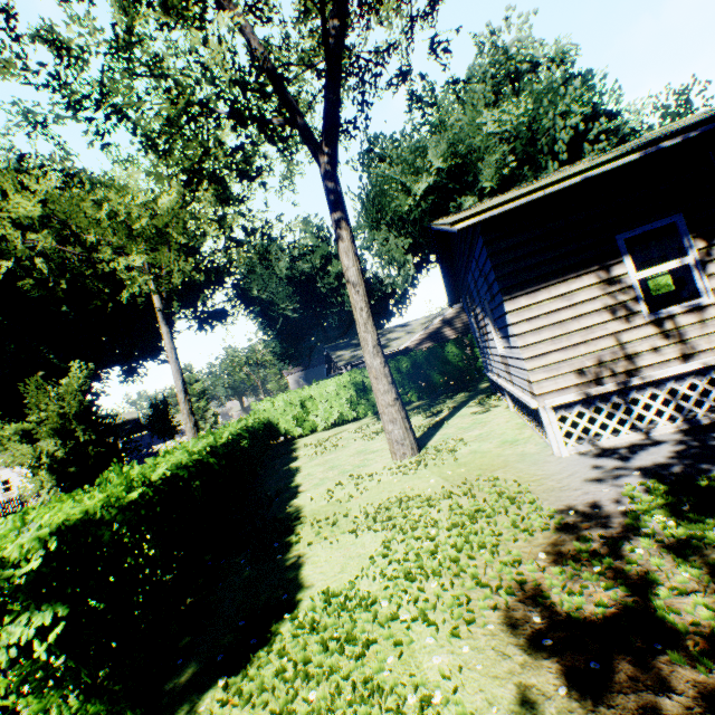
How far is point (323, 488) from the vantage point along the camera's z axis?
951 centimetres

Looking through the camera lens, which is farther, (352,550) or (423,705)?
(352,550)

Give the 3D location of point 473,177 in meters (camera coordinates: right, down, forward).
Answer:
(8.36, -13.05, 25.86)

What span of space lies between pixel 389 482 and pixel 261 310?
44549mm

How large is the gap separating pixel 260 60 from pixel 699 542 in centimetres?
1278

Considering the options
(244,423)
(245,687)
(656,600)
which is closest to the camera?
(656,600)

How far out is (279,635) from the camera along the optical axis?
4121 millimetres

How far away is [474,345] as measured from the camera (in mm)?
20719

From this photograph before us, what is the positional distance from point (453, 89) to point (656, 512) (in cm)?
1855

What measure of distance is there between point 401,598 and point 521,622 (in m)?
1.31

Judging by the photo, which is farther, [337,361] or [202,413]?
[202,413]

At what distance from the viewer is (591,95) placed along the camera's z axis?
2302 cm

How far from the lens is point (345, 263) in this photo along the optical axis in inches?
403

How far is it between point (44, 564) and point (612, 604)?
15.9 ft

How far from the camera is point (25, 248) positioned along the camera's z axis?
60.0 ft

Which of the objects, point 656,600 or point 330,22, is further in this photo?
point 330,22

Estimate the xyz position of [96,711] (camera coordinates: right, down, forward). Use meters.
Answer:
(-2.02, 2.74, 2.77)

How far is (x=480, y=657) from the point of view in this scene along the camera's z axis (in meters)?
3.02

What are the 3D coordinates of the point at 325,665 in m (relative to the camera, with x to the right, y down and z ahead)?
(-0.31, 2.95, 3.43)

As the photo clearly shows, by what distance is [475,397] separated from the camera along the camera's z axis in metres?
16.6

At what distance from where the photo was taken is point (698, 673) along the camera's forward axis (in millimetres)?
2385

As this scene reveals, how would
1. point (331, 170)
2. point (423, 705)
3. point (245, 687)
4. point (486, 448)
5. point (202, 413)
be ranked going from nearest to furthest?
point (423, 705), point (245, 687), point (486, 448), point (331, 170), point (202, 413)

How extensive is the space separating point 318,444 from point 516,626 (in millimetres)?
14619
